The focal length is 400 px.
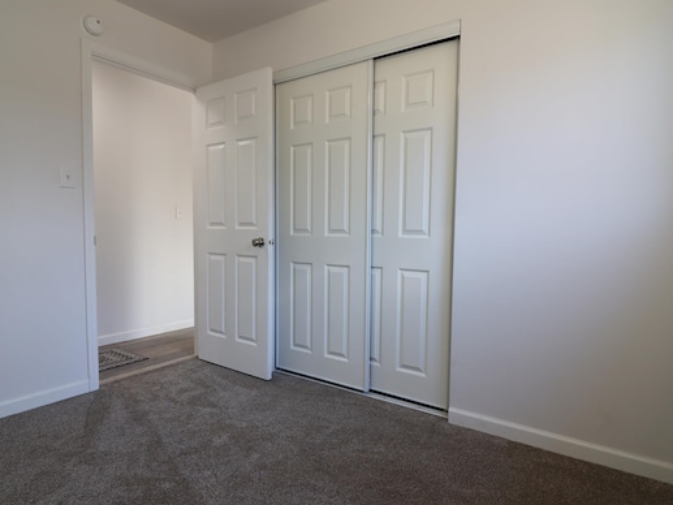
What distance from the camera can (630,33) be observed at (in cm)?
157

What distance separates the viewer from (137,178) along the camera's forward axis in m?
3.81

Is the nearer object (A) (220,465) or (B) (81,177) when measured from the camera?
(A) (220,465)

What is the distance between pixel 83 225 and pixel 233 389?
1342 millimetres

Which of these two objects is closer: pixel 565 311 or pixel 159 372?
pixel 565 311

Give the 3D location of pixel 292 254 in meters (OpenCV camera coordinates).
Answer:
(-0.30, 0.01, 2.75)

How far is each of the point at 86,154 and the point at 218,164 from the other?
79 centimetres

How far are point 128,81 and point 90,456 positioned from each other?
3.15 metres

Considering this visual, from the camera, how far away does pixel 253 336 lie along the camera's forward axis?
277 cm

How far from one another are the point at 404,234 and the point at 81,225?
1921 millimetres

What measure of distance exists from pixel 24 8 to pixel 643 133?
3053 mm

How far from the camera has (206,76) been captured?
314 centimetres

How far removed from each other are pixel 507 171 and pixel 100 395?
2622 millimetres

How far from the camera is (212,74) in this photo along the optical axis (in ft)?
10.4

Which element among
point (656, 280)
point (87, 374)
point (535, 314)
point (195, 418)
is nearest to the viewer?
point (656, 280)

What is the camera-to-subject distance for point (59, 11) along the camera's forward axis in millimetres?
2350

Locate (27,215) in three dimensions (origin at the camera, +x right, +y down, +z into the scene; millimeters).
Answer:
(-1673, -200, 2270)

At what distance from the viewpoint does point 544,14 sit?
1750mm

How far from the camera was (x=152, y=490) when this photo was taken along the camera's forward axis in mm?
1533

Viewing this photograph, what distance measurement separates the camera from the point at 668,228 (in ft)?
4.95

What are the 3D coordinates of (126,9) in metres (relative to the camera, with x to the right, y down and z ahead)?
(-1.33, -1.54, 2.65)

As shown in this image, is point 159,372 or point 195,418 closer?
point 195,418

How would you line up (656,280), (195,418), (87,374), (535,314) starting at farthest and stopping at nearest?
(87,374) > (195,418) > (535,314) > (656,280)
